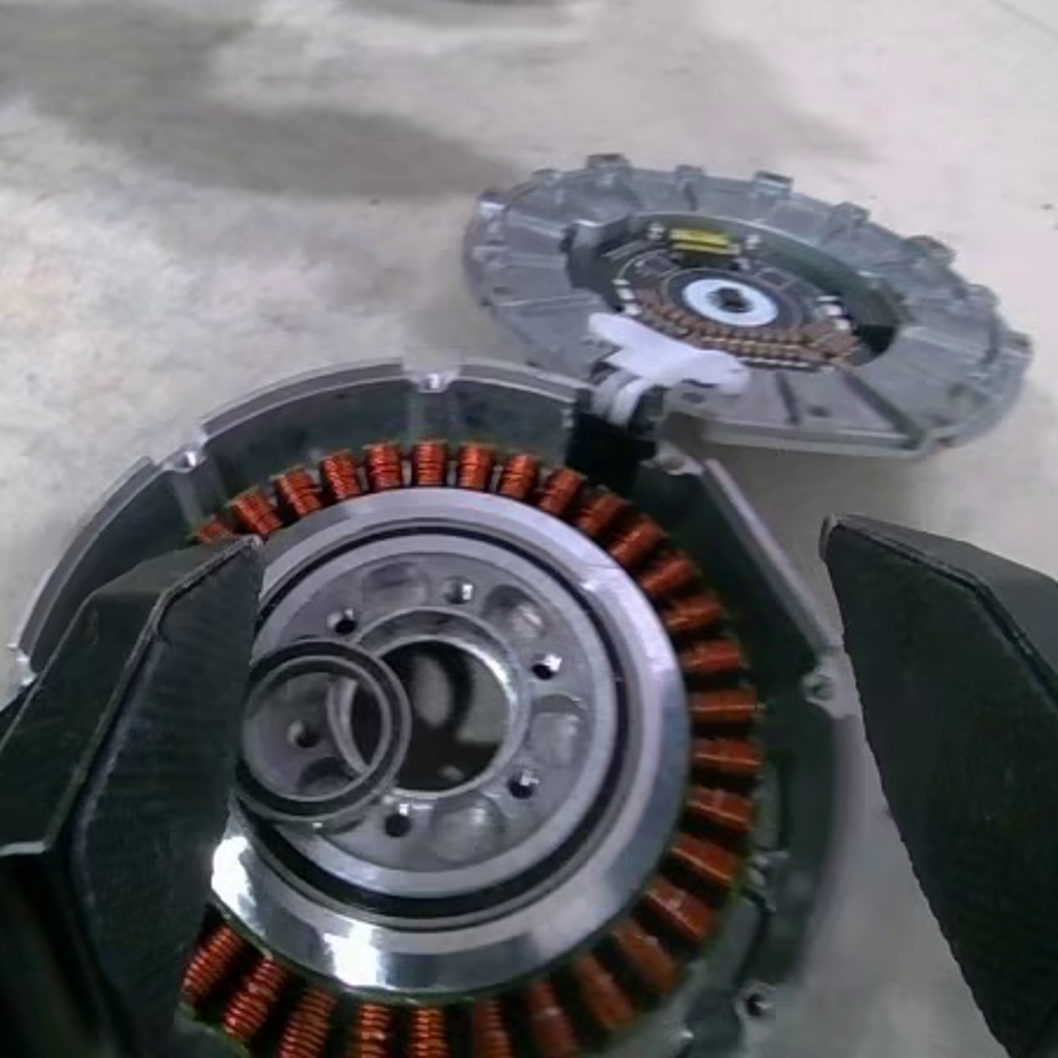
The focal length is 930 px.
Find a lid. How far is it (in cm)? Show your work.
Location: (791, 323)
Endpoints: (469, 274), (1029, 343)
Size in the image = sqrt((1029 - 469)^2 + (343 - 274)^2) = 564 px
Actual size: about 8.9 cm
Distance from the camera = focal length * actual size / size in the image = 930 * 8.9 / 564 = 14.7 cm
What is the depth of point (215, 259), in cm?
17.2
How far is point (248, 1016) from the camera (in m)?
0.089
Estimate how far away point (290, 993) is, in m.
0.091
